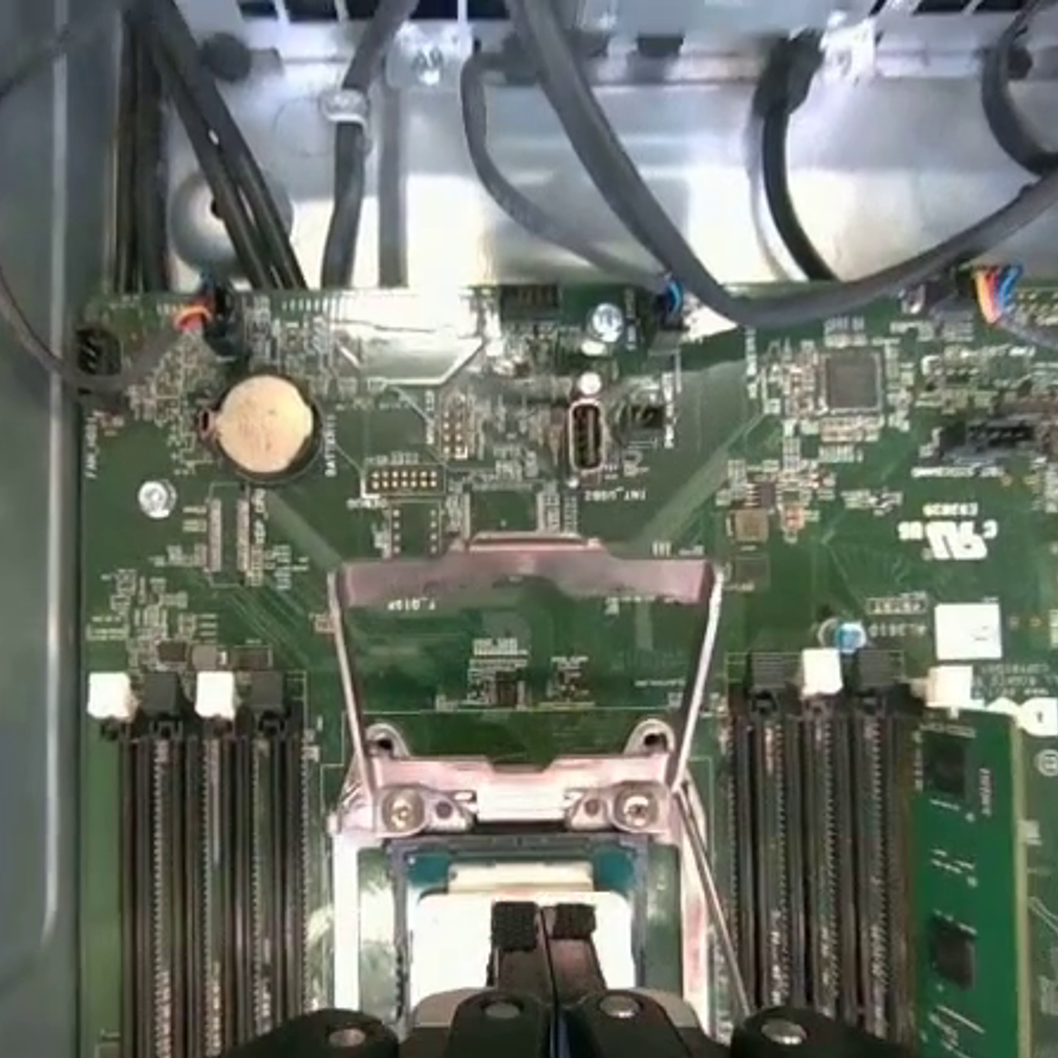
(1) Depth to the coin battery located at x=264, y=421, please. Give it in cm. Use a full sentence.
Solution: From the lens, the coin battery located at x=264, y=421 is about 19.1 cm away.
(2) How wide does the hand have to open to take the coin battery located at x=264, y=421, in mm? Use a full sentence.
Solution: A grasp on the coin battery located at x=264, y=421 requires a jaw opening of about 23 mm.
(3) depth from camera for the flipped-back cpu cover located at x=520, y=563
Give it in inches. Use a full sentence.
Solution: The distance from the camera to the flipped-back cpu cover located at x=520, y=563 is 7.6 in.
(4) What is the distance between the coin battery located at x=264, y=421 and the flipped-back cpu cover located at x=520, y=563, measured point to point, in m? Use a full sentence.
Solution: A string stretched from the coin battery located at x=264, y=421 to the flipped-back cpu cover located at x=520, y=563 would measure 0.060 m.
